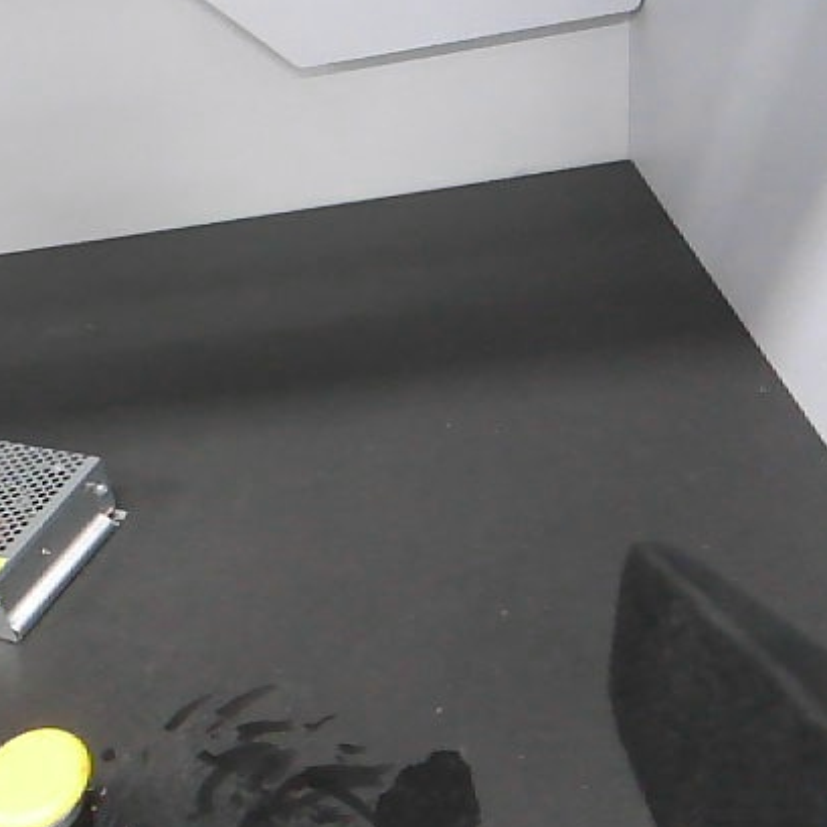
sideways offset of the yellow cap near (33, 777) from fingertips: Left: 8.7 cm.
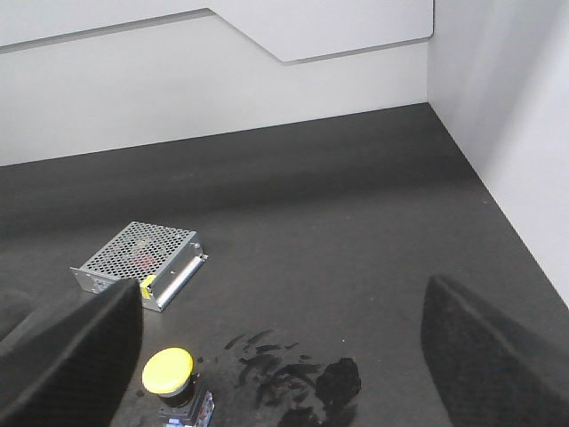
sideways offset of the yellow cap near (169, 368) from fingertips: Left: 8.6 cm.
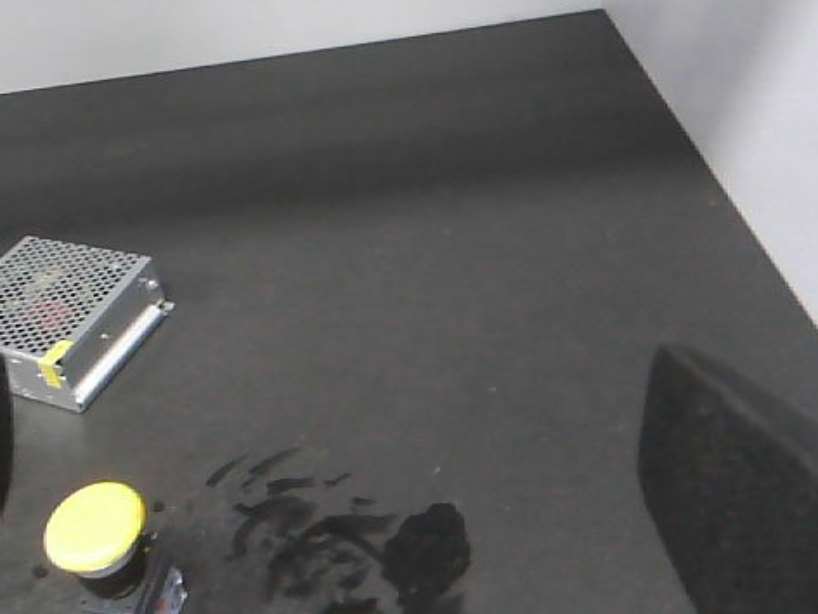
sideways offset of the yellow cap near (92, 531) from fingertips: Left: 9.0 cm.
